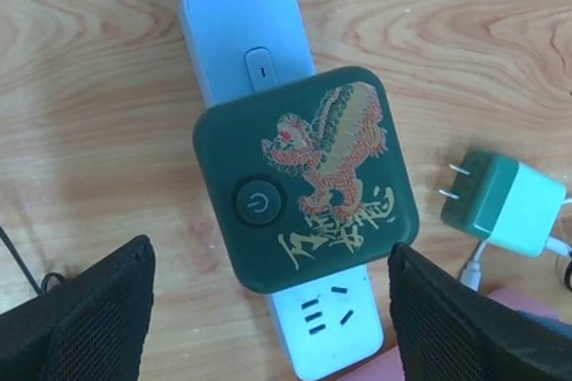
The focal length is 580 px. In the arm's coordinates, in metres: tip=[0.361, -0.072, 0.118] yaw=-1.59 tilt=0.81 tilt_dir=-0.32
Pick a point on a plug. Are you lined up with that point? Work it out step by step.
Plug: pixel (504, 202)
Spot straight below the gripper: (254, 235)
Gap right in the picture ≈ 0.139 m
Gap up in the picture ≈ -0.005 m (measured parallel to the ground, though from here the point appears above the landing spot)
Picture right, in the arm's axes = (cos(yaw), sin(yaw)) = (cos(-1.59), sin(-1.59)) = (-0.019, -1.000)
Picture up, in the arm's axes = (-sin(yaw), cos(yaw)) = (1.000, -0.019)
Move = gap right * picture right + gap up * picture up = 0.139 * (-0.019, -1.000) + (-0.005) * (1.000, -0.019) = (-0.008, -0.139) m
New position = tip + move = (0.361, -0.072) + (-0.008, -0.139) = (0.353, -0.211) m
Distance to move = sqrt((-0.008)^2 + (-0.139)^2) = 0.139 m
Lined up (within 0.02 m)? 0.139 >= 0.02, so no
